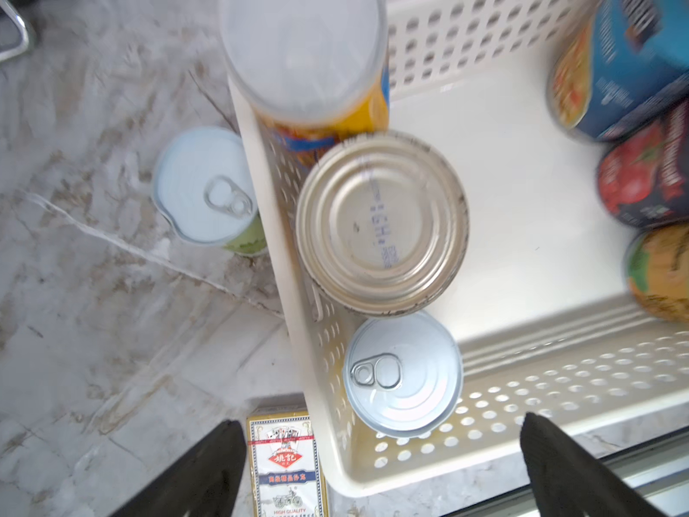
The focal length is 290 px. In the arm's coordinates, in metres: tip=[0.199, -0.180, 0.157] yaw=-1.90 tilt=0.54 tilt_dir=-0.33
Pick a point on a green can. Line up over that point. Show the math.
Green can: at (203, 188)
Spot straight below the gripper: (383, 364)
Error right in the image: about -0.119 m
Error up in the image: about 0.108 m
Image right, in the arm's axes = (cos(yaw), sin(yaw)) = (cos(-1.90), sin(-1.90)) = (-0.323, -0.946)
Image up, in the arm's axes = (-sin(yaw), cos(yaw)) = (0.946, -0.323)
Move = error right * image right + error up * image up = -0.119 * (-0.323, -0.946) + 0.108 * (0.946, -0.323) = (0.141, 0.078) m
Target = tip + move = (0.199, -0.180) + (0.141, 0.078) = (0.340, -0.102) m
Distance to move = sqrt(0.141^2 + 0.078^2) = 0.161 m
Lined up before moving (within 0.02 m)? 0.161 >= 0.02, so no
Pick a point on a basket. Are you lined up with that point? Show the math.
Basket: at (556, 385)
Spot straight below the gripper: (383, 364)
Error right in the image: about 0.120 m
Error up in the image: about -0.018 m
Image right, in the arm's axes = (cos(yaw), sin(yaw)) = (cos(-1.90), sin(-1.90)) = (-0.323, -0.946)
Image up, in the arm's axes = (-sin(yaw), cos(yaw)) = (0.946, -0.323)
Move = error right * image right + error up * image up = 0.120 * (-0.323, -0.946) + (-0.018) * (0.946, -0.323) = (-0.056, -0.108) m
Target = tip + move = (0.199, -0.180) + (-0.056, -0.108) = (0.143, -0.288) m
Distance to move = sqrt((-0.056)^2 + (-0.108)^2) = 0.122 m
Lined up (within 0.02 m)? 0.122 >= 0.02, so no
